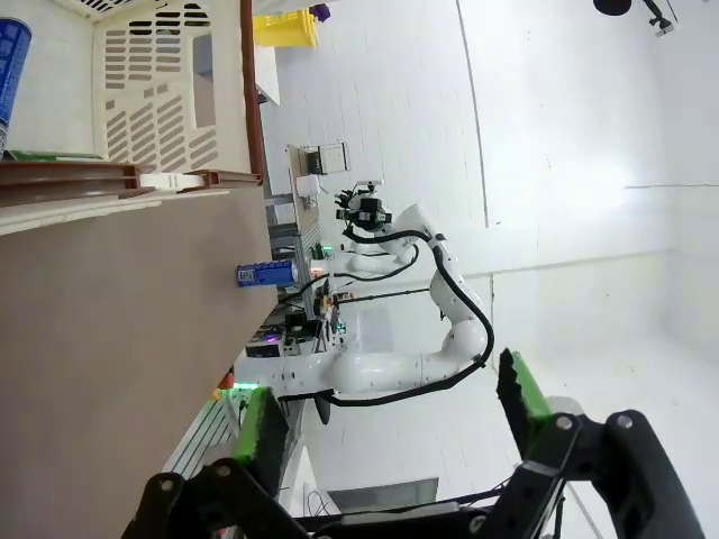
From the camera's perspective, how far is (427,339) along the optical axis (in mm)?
4619

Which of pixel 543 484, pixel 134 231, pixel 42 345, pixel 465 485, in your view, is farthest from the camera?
pixel 465 485

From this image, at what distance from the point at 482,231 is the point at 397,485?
3.59 metres

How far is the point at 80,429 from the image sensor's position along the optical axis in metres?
0.32

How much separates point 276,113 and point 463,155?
6.684ft

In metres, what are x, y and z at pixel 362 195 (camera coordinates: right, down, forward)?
(0.007, -0.225, 1.125)

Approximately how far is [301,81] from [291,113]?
1.218ft

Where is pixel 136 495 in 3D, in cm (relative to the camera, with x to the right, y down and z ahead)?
(-26.5, 26.1, 38.4)

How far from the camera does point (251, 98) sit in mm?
374

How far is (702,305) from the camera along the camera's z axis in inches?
144.08

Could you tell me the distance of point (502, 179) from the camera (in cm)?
409.6

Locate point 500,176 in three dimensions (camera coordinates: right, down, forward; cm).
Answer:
(149.9, -106.1, 409.1)

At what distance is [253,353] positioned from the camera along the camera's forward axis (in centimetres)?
306.5

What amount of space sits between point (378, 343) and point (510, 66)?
10.340 feet

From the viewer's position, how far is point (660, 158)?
379.7cm

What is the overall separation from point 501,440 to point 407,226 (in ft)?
11.01

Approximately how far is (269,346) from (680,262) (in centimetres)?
483.9

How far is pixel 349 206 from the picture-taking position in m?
1.12

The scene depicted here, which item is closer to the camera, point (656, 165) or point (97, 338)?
point (97, 338)

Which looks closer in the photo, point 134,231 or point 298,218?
point 134,231

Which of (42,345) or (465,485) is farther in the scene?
(465,485)

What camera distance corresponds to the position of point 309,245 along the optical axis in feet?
9.32

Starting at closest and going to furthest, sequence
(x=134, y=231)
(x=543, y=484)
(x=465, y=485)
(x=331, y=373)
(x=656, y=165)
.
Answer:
(x=543, y=484) < (x=134, y=231) < (x=331, y=373) < (x=465, y=485) < (x=656, y=165)
